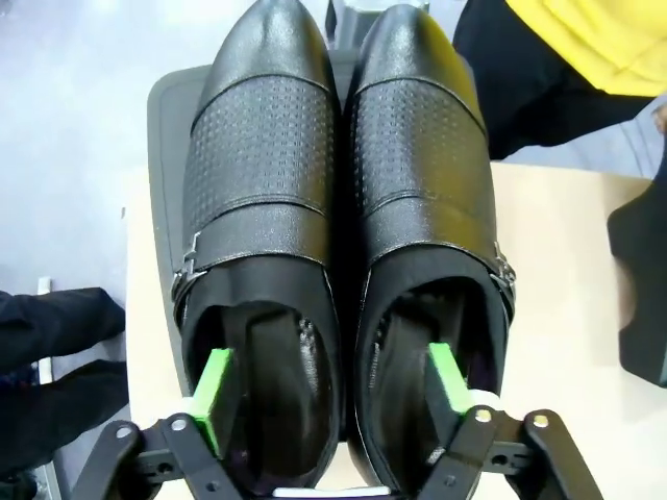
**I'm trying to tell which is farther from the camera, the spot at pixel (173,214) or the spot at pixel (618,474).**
The spot at pixel (618,474), by depth.

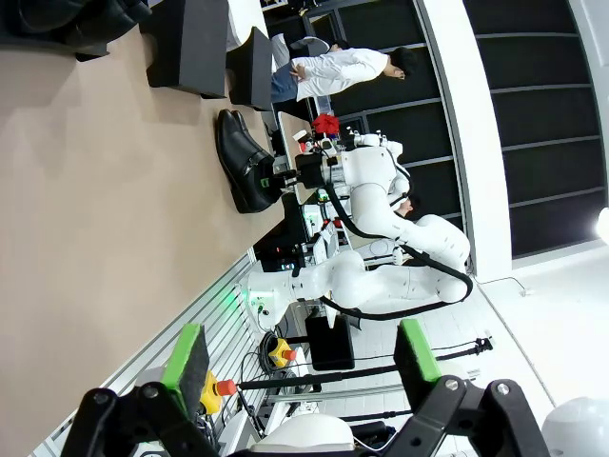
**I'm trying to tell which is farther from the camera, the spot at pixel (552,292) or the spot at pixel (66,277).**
The spot at pixel (552,292), by depth.

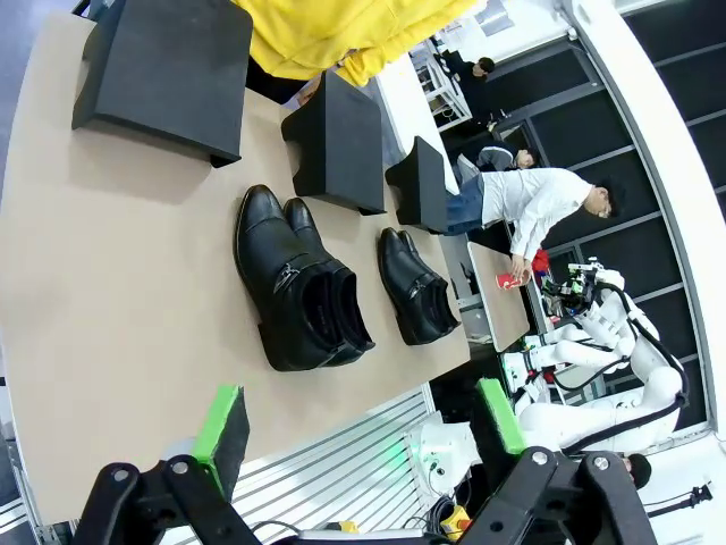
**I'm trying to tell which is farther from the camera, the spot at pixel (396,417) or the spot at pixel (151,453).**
The spot at pixel (396,417), by depth.

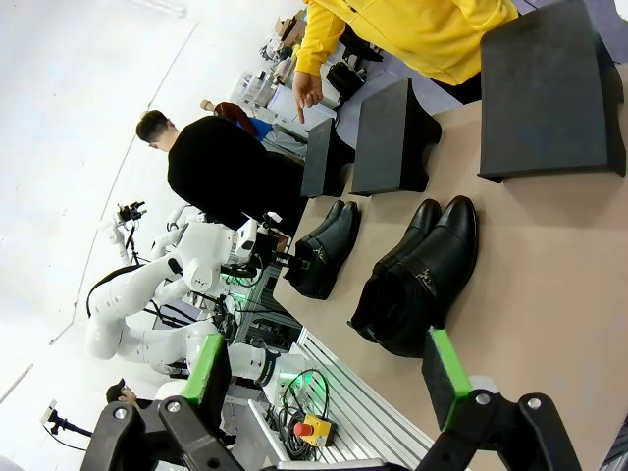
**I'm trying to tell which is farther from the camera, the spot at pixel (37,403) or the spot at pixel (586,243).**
The spot at pixel (37,403), by depth.

